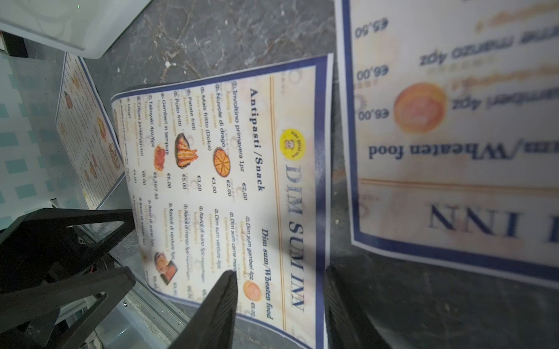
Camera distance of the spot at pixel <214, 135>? Approximately 11.7 centimeters
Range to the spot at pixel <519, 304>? Approximately 6.2 centimeters
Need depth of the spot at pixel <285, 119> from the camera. Approximately 9.0 centimeters
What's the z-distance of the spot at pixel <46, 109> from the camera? Approximately 32.7 centimeters
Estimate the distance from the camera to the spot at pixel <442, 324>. Approximately 7.6 centimeters
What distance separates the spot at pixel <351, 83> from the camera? Approximately 7.2 centimeters
